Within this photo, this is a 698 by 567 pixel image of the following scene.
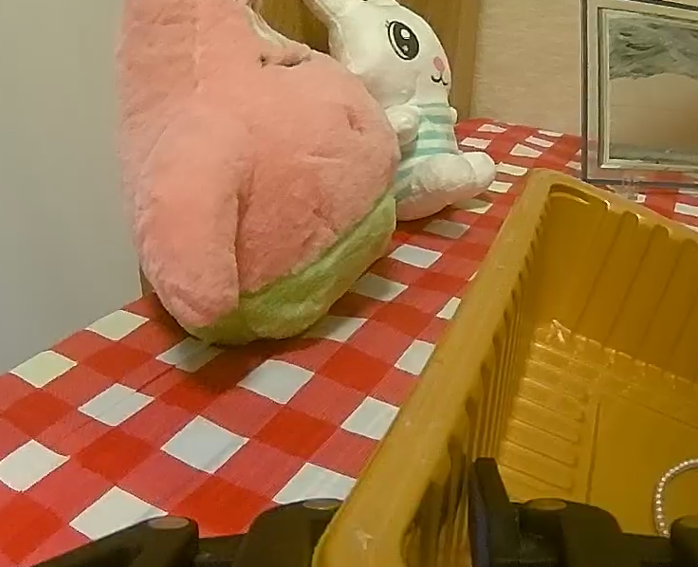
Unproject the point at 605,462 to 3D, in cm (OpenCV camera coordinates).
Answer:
(9.4, 6.7, 24.5)

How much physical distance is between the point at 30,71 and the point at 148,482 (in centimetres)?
30.5

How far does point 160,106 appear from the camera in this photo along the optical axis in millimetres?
307

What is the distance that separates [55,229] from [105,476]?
0.26 meters

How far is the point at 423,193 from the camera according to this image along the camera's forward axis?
1.526 ft

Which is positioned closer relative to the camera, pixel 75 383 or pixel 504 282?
pixel 504 282

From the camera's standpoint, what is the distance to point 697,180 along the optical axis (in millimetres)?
598

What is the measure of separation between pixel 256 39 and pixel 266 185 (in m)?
0.08

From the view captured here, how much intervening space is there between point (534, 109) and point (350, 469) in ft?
2.00

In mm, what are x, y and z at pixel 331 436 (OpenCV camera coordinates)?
(-8, 65, 295)

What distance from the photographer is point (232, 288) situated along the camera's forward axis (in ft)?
0.92

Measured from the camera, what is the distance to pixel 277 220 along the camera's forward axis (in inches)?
11.99

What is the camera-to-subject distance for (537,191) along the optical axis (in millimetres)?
297

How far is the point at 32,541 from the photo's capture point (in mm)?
226

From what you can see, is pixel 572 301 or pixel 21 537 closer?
pixel 21 537

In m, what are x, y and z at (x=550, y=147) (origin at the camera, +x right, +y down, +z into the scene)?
(0.204, -0.141, 0.695)

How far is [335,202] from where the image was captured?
31.7cm

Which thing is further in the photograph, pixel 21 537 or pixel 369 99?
pixel 369 99

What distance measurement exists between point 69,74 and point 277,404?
250 mm

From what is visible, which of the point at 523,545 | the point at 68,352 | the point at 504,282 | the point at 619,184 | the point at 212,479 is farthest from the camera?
the point at 619,184

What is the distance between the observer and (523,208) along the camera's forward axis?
27.8 cm

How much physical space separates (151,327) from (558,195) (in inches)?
8.67

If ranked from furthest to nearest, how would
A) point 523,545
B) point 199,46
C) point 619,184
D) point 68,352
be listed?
1. point 619,184
2. point 68,352
3. point 199,46
4. point 523,545
